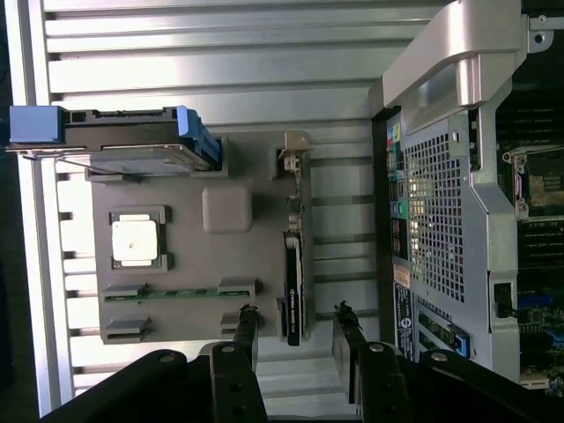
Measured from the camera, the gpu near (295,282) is 276 mm away.
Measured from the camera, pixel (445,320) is 244 mm away.
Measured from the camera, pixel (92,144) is 195 mm away.
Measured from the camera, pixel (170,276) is 347 mm away.
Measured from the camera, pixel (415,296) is 314 mm away.
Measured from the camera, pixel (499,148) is 339 mm away.
